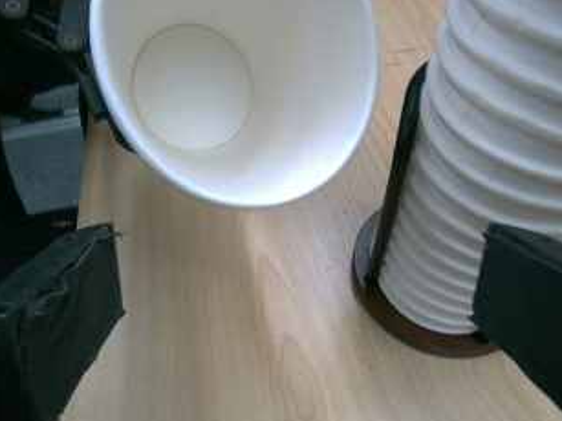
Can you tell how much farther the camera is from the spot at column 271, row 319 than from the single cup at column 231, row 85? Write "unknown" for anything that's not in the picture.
2.4 inches.

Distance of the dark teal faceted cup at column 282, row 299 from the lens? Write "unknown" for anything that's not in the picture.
unknown

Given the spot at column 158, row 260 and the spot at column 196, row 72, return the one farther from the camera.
The spot at column 158, row 260.

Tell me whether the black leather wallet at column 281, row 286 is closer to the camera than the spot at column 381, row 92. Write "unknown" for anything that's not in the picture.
unknown

